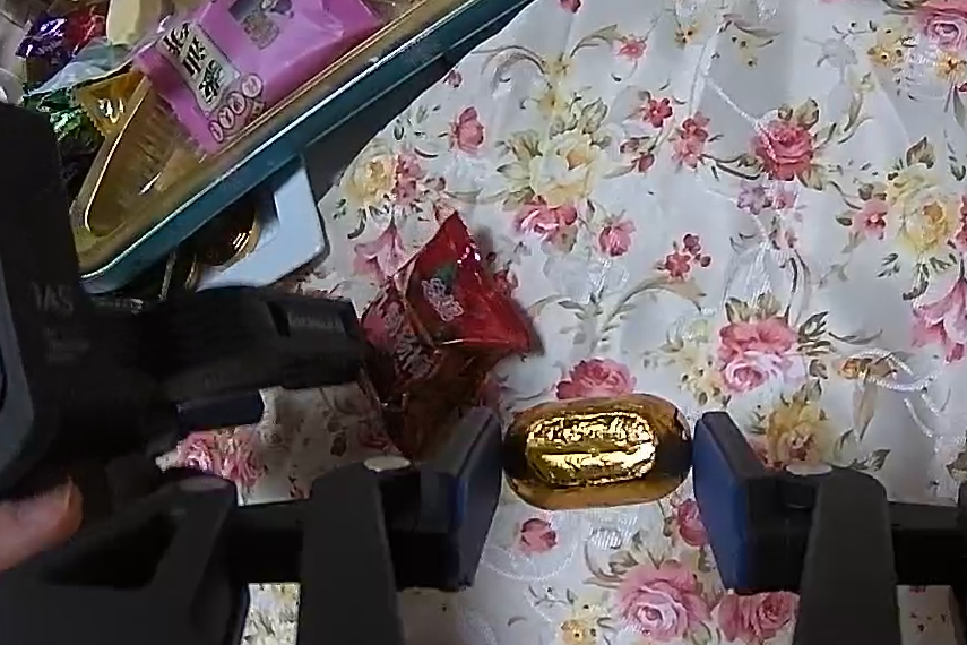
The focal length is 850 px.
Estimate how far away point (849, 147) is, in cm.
30.0
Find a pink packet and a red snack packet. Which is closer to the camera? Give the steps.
Pink packet: at (278, 16), depth: about 35.1 cm
Red snack packet: at (442, 323), depth: about 30.6 cm
Depths: 30.6 < 35.1
Closer to the camera: red snack packet
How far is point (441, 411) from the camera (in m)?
0.313
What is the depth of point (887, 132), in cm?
29.5
